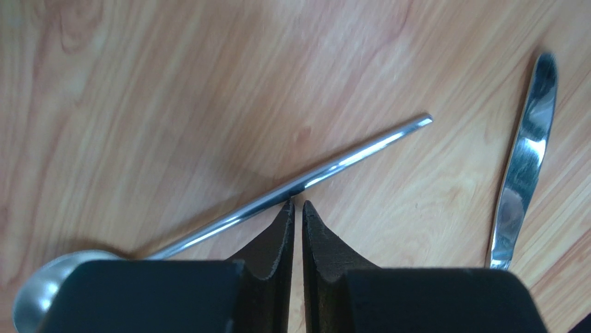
what depth is the point at (x=231, y=94) at
I need it in mm.
Answer:
Around 128mm
what depth is the point at (x=530, y=142) at
I need it in mm.
Answer:
Around 152mm
what depth is the point at (x=268, y=159) at
I need it in mm.
Answer:
Around 142mm
what depth is the point at (x=177, y=222) at
I need it in mm.
Answer:
Around 149mm
what depth is the point at (x=71, y=23) at
I need it in mm.
Answer:
Around 110mm
what depth is the point at (x=177, y=145) at
I need it in mm.
Answer:
Around 133mm
